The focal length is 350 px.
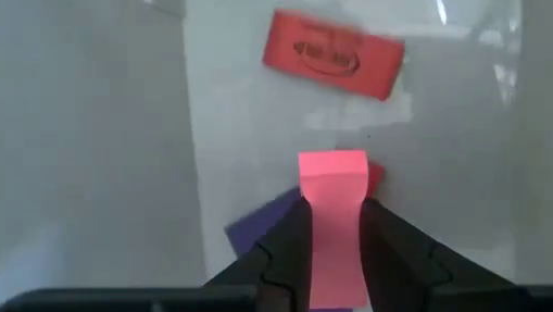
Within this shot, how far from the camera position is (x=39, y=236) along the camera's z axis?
98mm

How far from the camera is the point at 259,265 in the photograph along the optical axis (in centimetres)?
6.5

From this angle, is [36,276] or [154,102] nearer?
[36,276]

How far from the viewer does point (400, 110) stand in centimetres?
11.9

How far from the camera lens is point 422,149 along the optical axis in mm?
118

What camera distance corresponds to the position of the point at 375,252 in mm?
84

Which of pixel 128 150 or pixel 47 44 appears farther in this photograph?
pixel 128 150

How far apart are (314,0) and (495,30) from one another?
61mm

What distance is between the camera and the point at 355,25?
120 millimetres

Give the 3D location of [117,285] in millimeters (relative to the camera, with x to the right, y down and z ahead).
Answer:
(-52, 43, 120)

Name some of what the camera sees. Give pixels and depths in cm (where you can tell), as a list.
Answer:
- pink eraser (334, 217): 10.0 cm
- purple-blue eraser (263, 229)
- red eraser (332, 55): 12.2 cm

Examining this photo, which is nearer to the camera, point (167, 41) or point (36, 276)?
point (36, 276)

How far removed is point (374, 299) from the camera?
0.09 metres

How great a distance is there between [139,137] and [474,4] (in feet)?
0.39

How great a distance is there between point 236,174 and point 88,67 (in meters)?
0.07

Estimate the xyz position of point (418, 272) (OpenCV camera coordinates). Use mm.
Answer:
(26, 21, 61)

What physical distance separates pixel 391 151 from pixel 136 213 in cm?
9.2

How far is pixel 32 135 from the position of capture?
0.314ft
